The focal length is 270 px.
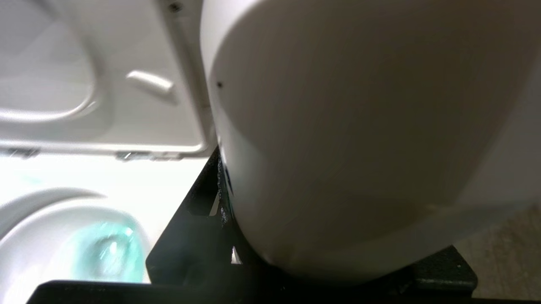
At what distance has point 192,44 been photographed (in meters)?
0.27
